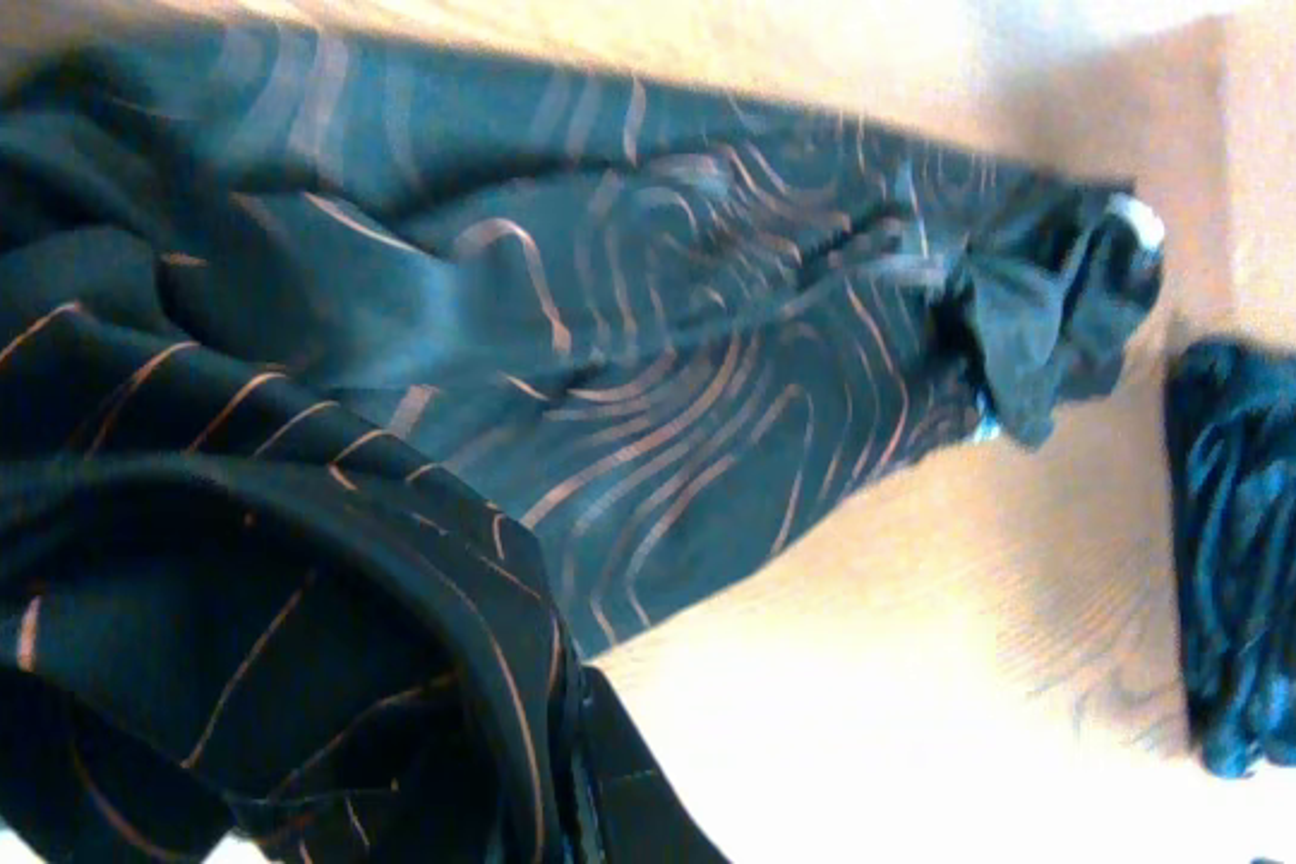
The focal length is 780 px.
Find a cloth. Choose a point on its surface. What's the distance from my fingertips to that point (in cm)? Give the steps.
Where the fingertips would meet: pixel (533, 708), depth ~ 9.5 cm
Cloth: pixel (1237, 382), depth ~ 55.3 cm
Ahead = object depth - fingertip depth = 55.3 - 9.5 = 45.8 cm
Right of the fingertips ~ 50.0 cm
Down from the fingertips ~ -6.9 cm
Distance = sqrt(ahead**2 + right**2 + down**2) = sqrt(45.8**2 + 50.0**2 + (-6.9)**2) = 68.2 cm
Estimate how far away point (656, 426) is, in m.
0.232
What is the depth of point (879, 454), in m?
0.303
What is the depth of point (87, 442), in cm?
12.4
